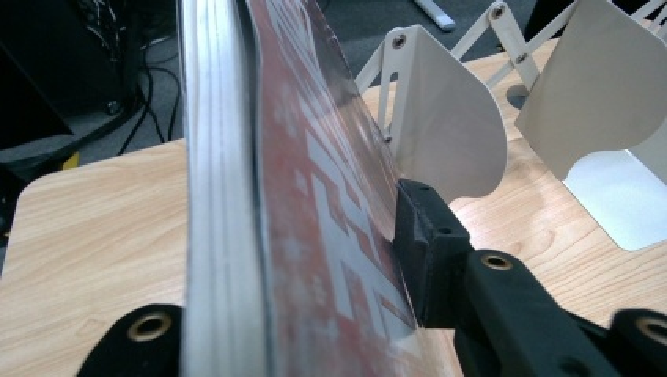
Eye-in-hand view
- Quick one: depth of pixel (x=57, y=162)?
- Pixel (x=57, y=162) sits about 1182 mm away.
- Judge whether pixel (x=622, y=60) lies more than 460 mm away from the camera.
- no
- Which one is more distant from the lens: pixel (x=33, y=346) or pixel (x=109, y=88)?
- Pixel (x=109, y=88) is farther.
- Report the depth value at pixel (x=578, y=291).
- Maybe 265 mm.
